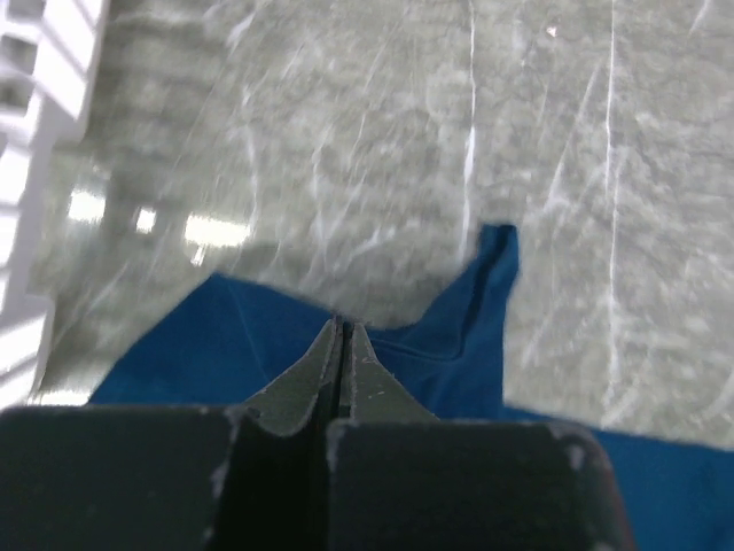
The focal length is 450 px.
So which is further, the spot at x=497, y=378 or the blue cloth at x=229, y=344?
the spot at x=497, y=378
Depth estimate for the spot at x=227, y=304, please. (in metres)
0.238 metres
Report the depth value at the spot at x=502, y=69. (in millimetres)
269 millimetres
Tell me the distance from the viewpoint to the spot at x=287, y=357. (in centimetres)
24.6 centimetres
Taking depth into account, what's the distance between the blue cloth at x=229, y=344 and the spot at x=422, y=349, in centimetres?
10.8 centimetres
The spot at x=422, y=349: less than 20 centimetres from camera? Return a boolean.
false
